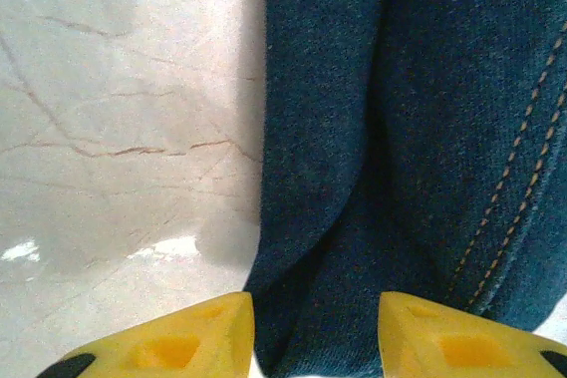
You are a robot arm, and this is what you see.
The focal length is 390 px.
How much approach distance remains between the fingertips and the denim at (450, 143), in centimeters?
2.1 cm
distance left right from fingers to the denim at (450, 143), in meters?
right by 0.033 m
